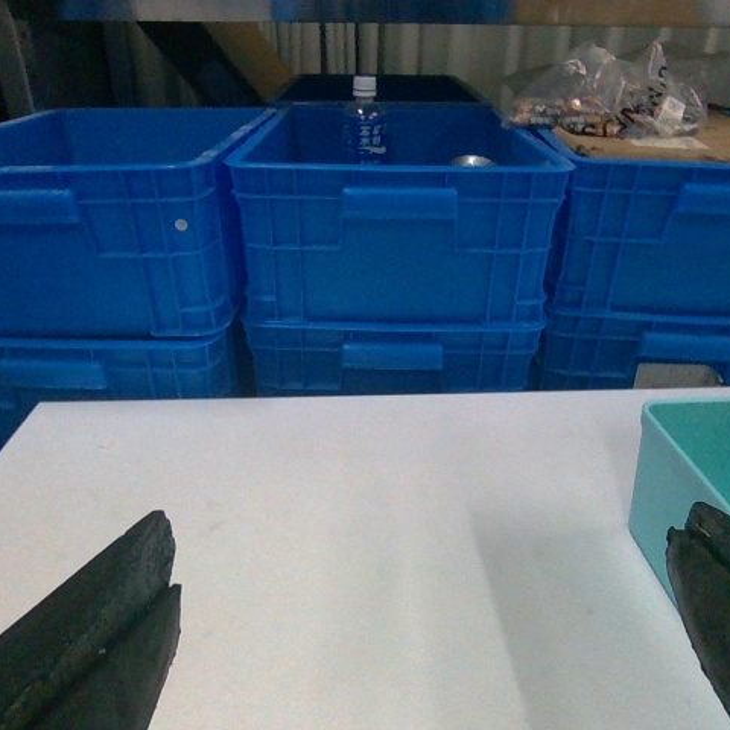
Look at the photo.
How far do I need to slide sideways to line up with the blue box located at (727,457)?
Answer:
Estimate: 240 mm right.
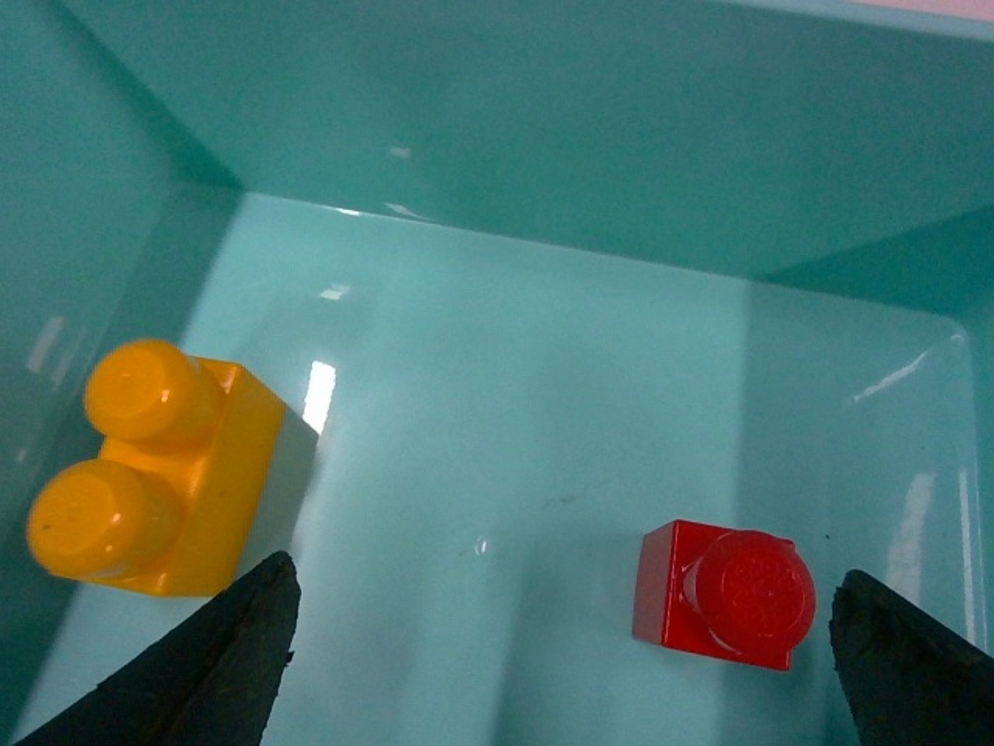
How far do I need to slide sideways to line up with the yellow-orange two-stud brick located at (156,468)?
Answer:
Estimate: 96 mm left.
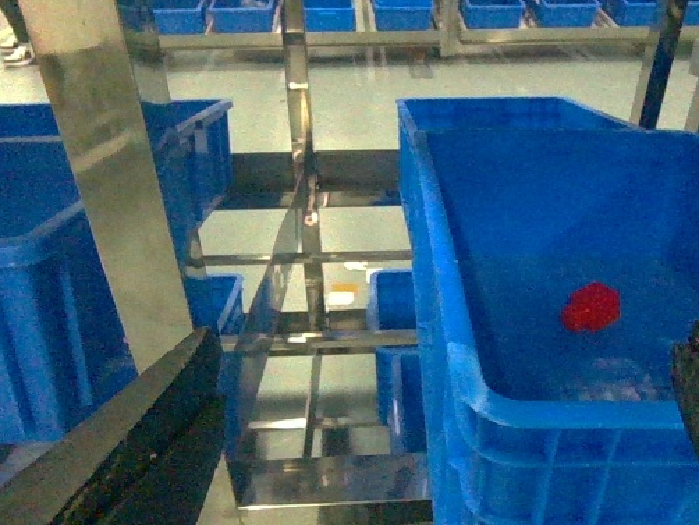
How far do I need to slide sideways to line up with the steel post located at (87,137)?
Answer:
Estimate: 144 mm left.
